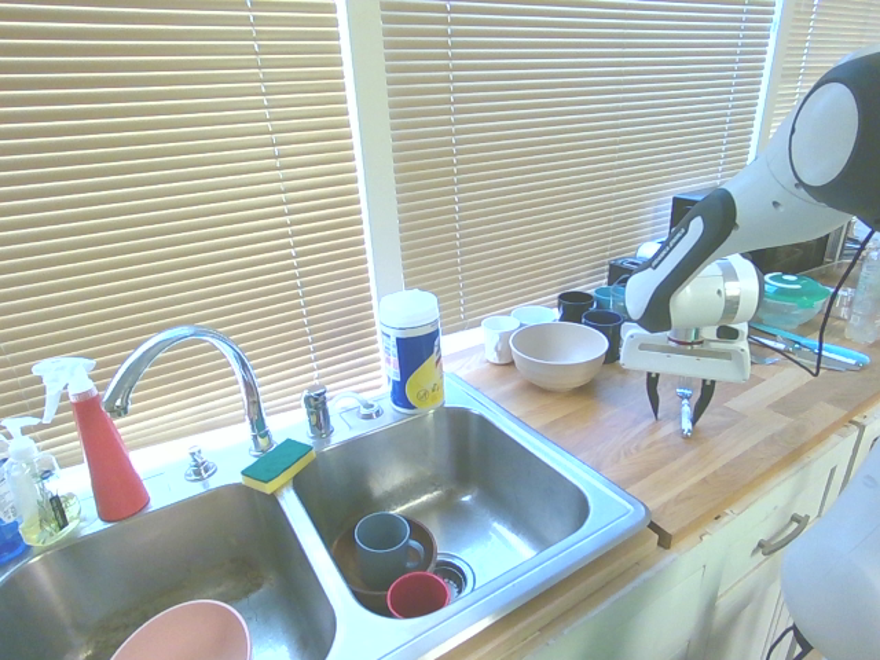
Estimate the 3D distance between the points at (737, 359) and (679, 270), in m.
0.293
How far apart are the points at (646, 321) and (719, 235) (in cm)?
17.6
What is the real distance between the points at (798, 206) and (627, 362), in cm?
44.2
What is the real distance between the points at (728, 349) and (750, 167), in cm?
37.2
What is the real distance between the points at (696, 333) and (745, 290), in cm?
13.5
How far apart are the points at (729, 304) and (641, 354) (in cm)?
21.1
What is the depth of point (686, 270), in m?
0.645
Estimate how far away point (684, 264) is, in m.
0.642
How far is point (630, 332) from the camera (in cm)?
90.8
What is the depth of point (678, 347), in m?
0.886
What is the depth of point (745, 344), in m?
0.835
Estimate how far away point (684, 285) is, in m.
0.675
